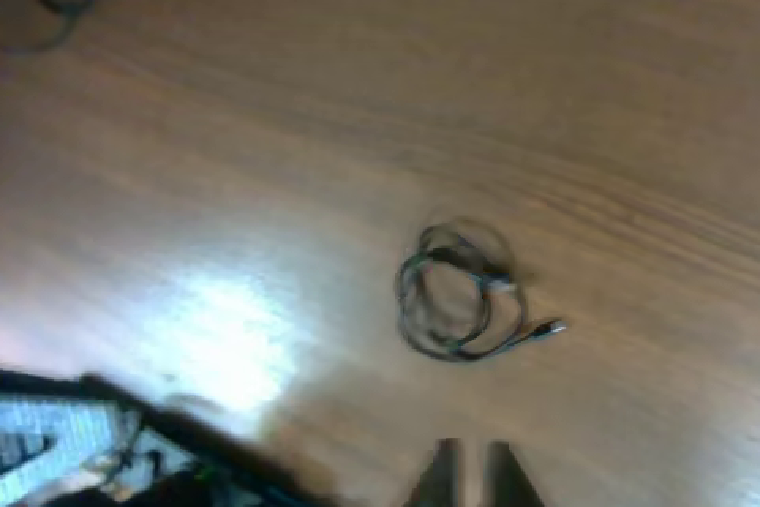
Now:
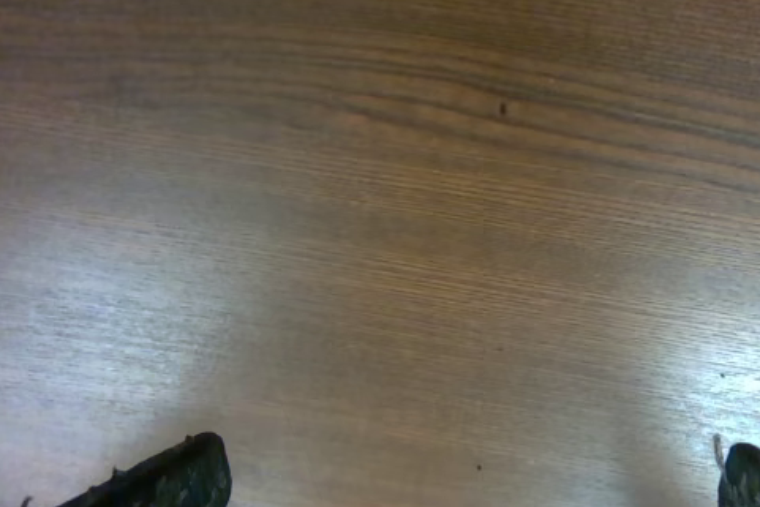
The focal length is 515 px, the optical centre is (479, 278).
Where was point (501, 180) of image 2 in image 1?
[618, 260]
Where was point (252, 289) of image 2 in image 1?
[436, 295]
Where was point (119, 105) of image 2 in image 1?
[401, 167]
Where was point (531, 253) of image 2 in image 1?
[627, 313]
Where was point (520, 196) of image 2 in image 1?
[628, 273]
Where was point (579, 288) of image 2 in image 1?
[655, 345]
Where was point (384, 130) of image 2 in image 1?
[553, 214]
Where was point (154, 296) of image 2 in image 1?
[372, 285]
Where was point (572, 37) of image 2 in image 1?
[682, 184]
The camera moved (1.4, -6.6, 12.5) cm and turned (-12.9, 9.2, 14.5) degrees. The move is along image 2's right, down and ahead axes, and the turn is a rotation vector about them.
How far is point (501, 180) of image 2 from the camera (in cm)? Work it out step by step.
Match in image 1: (618, 260)
Lens distortion: small
With the camera's turn undone = (618, 260) rotated by (12.9, -9.2, -14.5) degrees = (513, 119)
Parallax in y = 119 - 180 = -61 px
Pixels from centre = 119 - 278 = -159 px
Depth = (focal length * move down - pixels from centre * move ahead) / parallax = (515 * (-6.6) - (-159) * 12.5) / (-61) = (-3399 - (-1987.5)) / (-61) = -1411.5 / (-61) = 23.1 cm
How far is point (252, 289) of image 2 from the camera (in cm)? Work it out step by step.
Match in image 1: (436, 295)
Lens distortion: small
With the camera's turn undone = (436, 295) rotated by (12.9, -9.2, -14.5) degrees = (341, 199)
Parallax in y = 199 - 289 = -90 px
Pixels from centre = 199 - 278 = -79 px
Depth = (focal length * move down - pixels from centre * move ahead) / parallax = (515 * (-6.6) - (-79) * 12.5) / (-90) = (-3399 - (-987.5)) / (-90) = -2411.5 / (-90) = 26.8 cm
